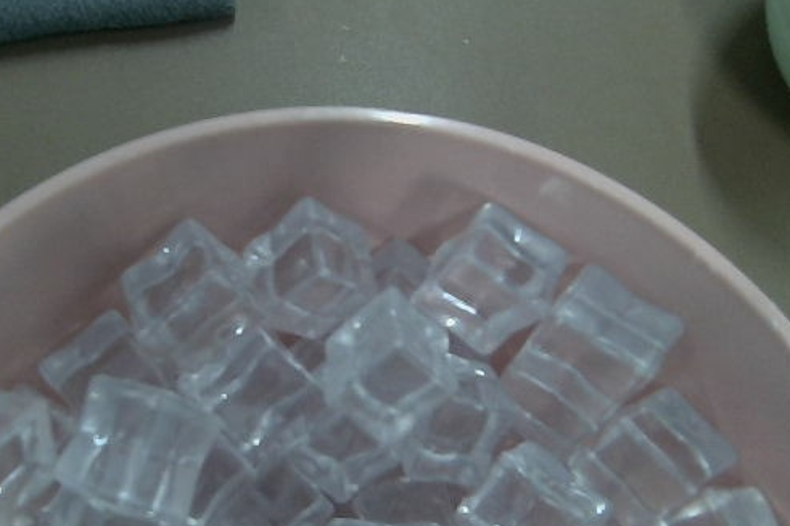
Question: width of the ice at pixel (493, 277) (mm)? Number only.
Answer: 27

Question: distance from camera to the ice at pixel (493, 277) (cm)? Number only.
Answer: 16.5

